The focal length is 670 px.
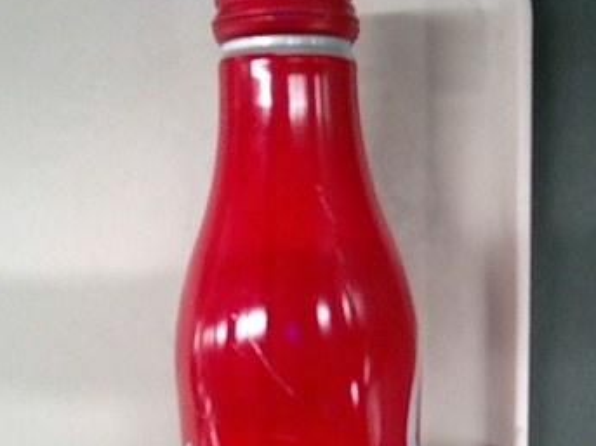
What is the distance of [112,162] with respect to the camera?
18.4 centimetres

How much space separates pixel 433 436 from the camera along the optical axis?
0.554 feet

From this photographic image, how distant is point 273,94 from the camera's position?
10.9 centimetres

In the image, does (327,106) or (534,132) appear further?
(534,132)

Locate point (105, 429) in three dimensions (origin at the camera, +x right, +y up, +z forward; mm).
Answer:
(-53, -57, 185)

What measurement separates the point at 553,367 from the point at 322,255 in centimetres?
8.9

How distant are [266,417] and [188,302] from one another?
2.4cm

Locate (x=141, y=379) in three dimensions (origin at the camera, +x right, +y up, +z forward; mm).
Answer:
(-42, -43, 183)

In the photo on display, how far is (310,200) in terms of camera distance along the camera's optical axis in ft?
0.352

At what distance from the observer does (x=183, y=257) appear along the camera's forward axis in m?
0.181

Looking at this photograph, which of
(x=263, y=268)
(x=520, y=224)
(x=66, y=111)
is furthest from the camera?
(x=66, y=111)

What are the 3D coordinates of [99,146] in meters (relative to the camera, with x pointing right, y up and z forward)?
(-0.053, 0.020, 0.185)

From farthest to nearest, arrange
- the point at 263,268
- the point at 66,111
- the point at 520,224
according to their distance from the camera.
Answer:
the point at 66,111 > the point at 520,224 > the point at 263,268

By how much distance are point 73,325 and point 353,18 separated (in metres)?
0.119

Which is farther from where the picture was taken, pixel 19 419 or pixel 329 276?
pixel 19 419

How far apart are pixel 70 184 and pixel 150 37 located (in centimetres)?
4.5

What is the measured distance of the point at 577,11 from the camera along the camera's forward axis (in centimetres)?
16.2

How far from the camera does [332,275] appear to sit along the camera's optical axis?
10.6 cm

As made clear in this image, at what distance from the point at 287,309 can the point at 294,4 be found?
4.8cm

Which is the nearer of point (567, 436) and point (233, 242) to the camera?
point (233, 242)

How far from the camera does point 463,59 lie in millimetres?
166

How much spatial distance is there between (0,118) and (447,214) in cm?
12.3

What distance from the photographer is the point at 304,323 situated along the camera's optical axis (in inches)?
4.11
